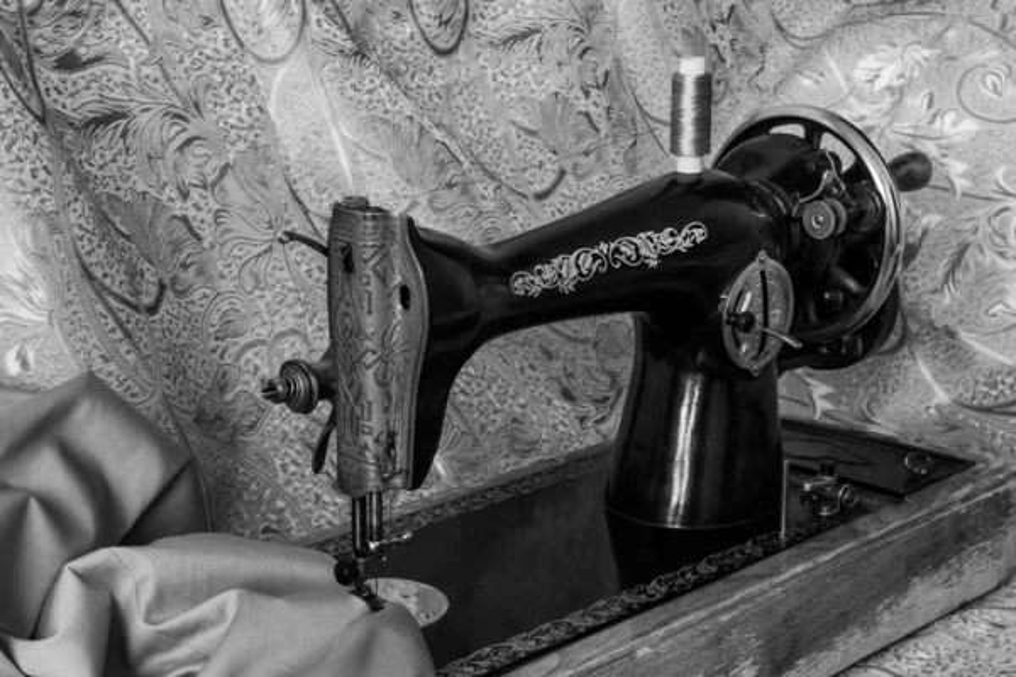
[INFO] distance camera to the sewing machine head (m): 1.20
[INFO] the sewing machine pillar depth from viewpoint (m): 1.26
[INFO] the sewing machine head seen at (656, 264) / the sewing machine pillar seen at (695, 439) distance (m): 0.11
